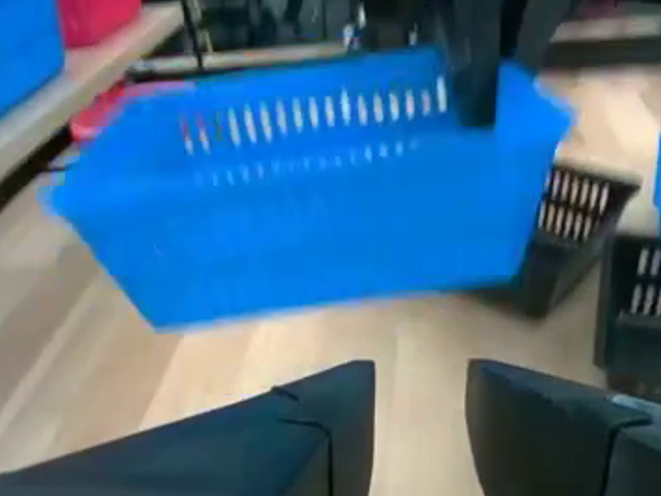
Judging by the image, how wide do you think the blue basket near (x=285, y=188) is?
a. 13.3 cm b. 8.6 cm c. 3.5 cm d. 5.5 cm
a
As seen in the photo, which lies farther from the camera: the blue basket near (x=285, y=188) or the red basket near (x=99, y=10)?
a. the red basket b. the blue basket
a
